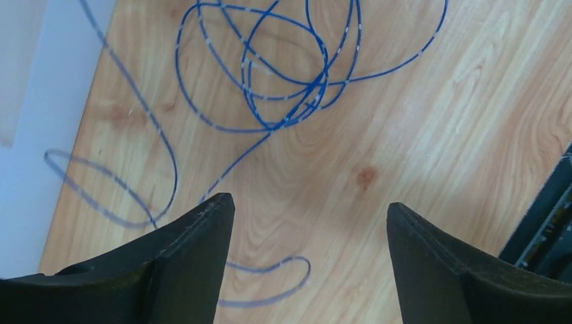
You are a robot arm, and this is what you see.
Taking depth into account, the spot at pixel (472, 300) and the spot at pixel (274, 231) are 21.3 centimeters apart.
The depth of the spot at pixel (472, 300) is 6.9 centimeters.
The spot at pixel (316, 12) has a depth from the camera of 22.7 centimeters.
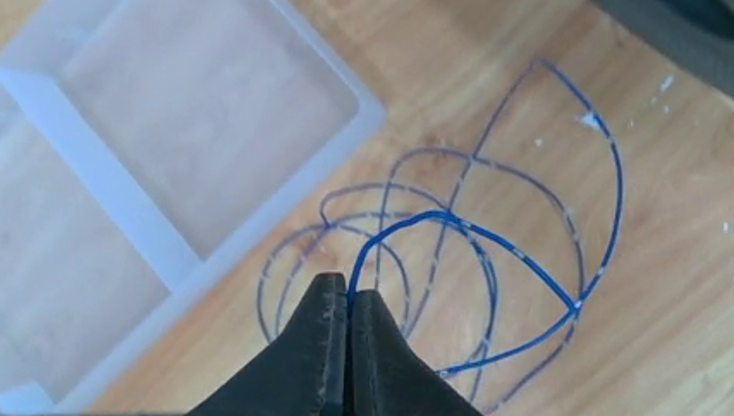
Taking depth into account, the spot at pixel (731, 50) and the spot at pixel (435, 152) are 16.6 centimeters apart.
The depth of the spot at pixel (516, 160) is 40.3 centimeters.
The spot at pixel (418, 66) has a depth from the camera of 41.3 centimeters.
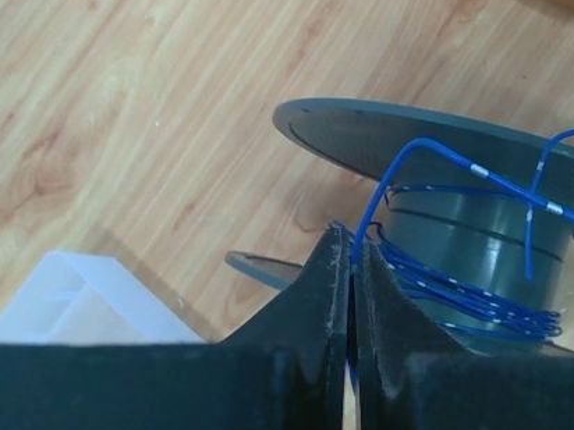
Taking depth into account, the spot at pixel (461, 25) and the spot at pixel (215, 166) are 18.8 centimeters apart.
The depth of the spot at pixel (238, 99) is 41.6 centimeters.
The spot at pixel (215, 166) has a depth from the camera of 41.5 centimeters.
